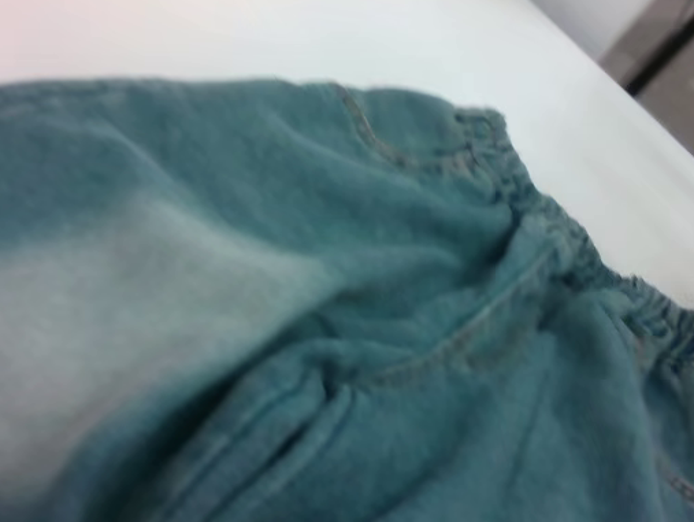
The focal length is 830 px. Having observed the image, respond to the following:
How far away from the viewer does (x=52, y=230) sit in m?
0.302

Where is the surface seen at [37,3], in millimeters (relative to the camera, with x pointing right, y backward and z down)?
(-149, -401, -124)

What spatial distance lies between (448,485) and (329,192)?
16.1cm

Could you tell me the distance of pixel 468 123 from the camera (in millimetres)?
502

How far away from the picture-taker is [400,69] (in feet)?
1.890

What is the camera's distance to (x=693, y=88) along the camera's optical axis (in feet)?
9.423

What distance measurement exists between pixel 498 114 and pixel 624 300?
14.1 cm

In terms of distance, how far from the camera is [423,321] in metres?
0.351

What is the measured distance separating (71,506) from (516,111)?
19.47 inches

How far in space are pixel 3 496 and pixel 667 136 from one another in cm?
70.6

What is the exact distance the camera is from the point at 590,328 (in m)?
0.424

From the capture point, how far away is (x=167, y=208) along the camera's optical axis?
12.97 inches

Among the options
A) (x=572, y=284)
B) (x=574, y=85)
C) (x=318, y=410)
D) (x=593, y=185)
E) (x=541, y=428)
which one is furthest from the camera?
(x=574, y=85)

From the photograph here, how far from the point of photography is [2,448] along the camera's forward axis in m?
0.236

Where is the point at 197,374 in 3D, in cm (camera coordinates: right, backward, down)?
(-4.8, -26.7, 3.7)

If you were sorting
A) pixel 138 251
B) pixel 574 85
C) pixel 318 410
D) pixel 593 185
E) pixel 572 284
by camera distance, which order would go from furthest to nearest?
1. pixel 574 85
2. pixel 593 185
3. pixel 572 284
4. pixel 138 251
5. pixel 318 410

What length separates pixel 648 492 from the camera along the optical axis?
350 mm

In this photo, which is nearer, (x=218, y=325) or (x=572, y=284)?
(x=218, y=325)

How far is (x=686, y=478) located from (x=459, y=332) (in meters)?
0.139

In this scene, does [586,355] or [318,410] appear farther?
[586,355]

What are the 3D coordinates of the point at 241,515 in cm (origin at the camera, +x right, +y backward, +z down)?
(-3.0, -23.3, 7.2)

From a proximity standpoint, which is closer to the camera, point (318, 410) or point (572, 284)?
point (318, 410)

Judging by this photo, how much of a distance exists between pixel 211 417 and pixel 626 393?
215 millimetres
